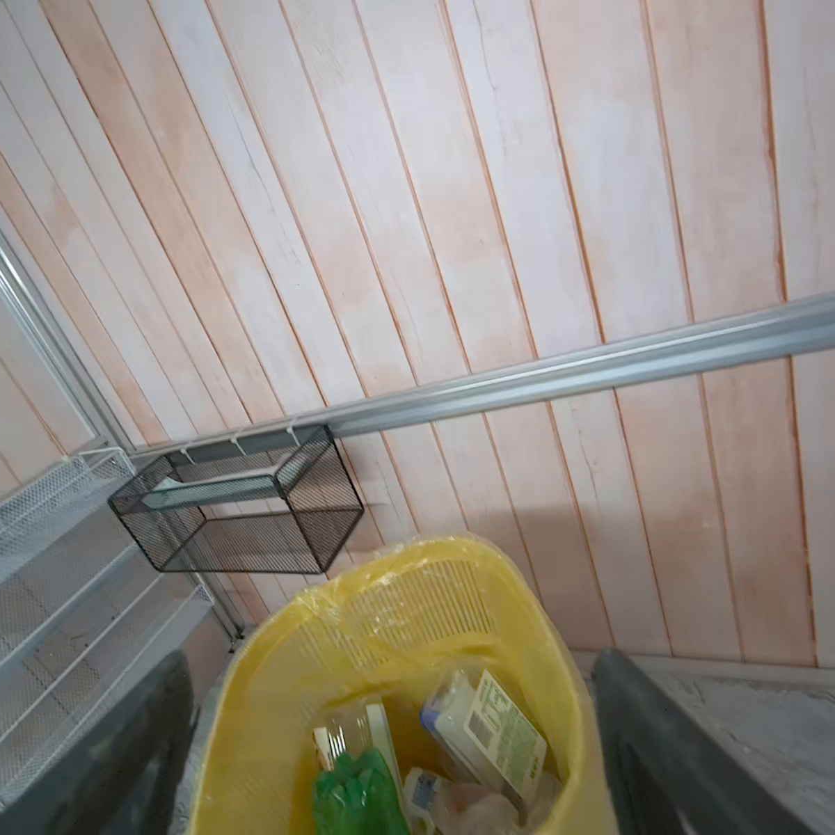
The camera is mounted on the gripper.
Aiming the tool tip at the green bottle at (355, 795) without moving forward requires thirty-two millimetres left and three hundred eight millimetres down.
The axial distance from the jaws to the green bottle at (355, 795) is one hundred thirty millimetres.
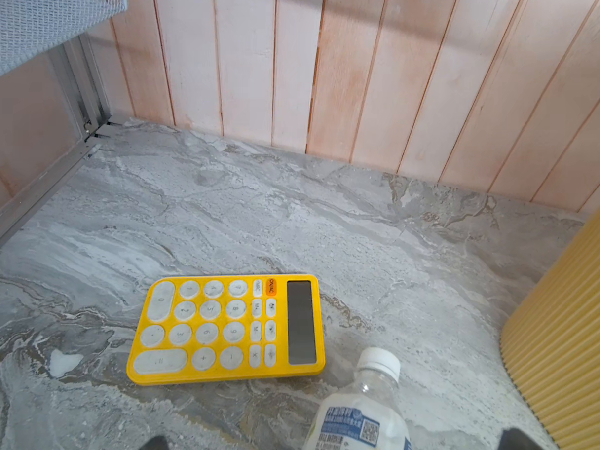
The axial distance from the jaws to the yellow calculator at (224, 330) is one hundred thirty-nine millimetres.
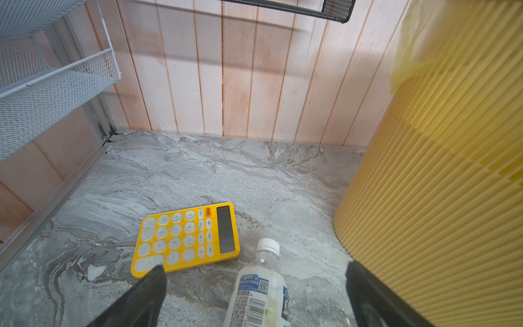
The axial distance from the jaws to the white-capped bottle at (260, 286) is fifty-three millimetres.
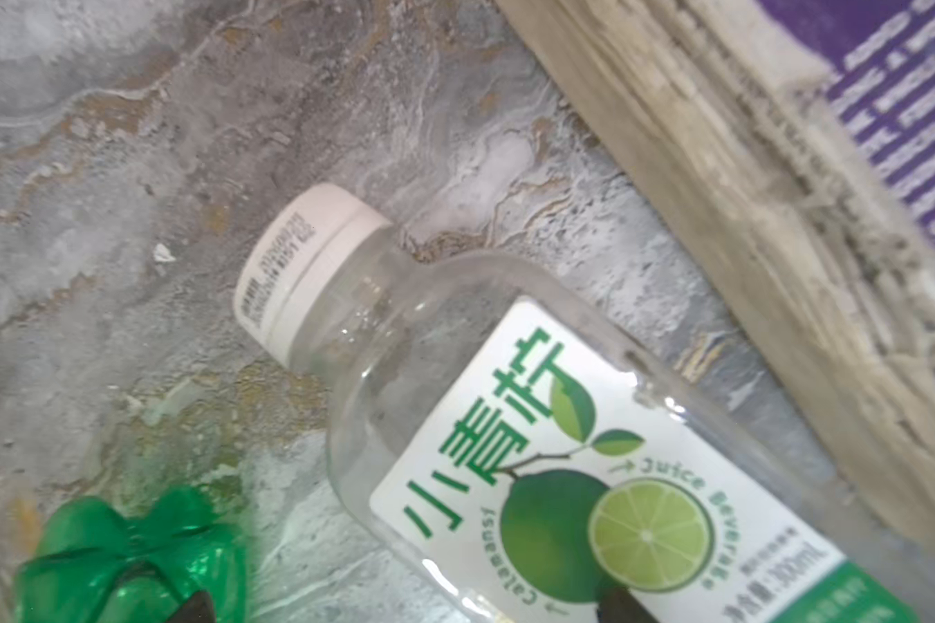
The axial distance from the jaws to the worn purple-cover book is thirty-three millimetres.
